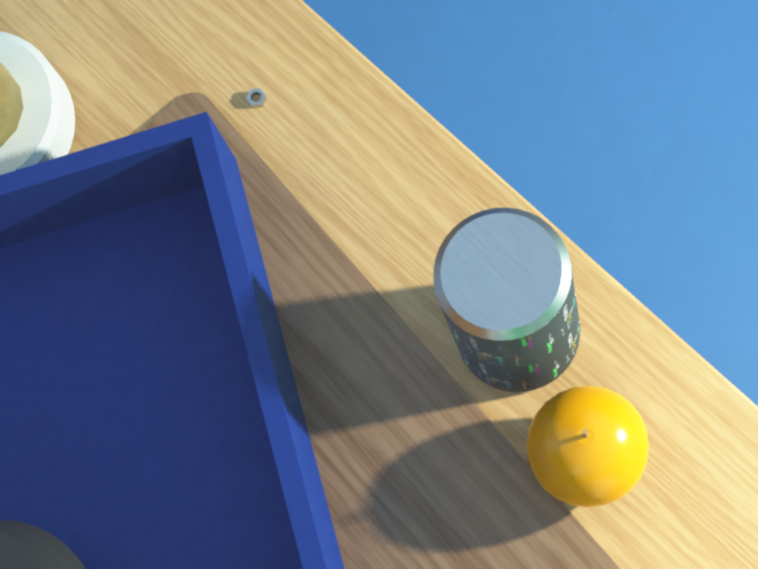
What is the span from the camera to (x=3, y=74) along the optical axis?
1060 mm

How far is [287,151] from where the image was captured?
3.601 ft

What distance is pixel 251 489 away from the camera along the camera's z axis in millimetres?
1043

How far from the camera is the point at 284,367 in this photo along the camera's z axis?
1031 mm

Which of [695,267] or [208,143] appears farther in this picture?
[695,267]

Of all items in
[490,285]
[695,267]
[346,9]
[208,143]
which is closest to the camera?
[490,285]

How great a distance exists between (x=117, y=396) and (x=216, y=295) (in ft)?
0.25

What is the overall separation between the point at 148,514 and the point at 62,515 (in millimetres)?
47

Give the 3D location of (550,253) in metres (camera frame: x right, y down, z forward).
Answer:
(0.081, -0.015, 0.934)

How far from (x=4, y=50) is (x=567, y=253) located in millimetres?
359

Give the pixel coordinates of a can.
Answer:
(509, 298)

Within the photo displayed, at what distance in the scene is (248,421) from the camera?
105.3cm

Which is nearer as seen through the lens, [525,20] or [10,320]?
[10,320]

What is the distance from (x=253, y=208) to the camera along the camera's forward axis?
1089 mm

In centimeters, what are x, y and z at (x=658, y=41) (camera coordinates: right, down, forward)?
(25.0, -21.7, 176.1)

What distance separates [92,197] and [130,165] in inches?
1.58

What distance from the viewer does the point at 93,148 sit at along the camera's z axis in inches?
40.53

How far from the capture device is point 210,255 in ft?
3.55
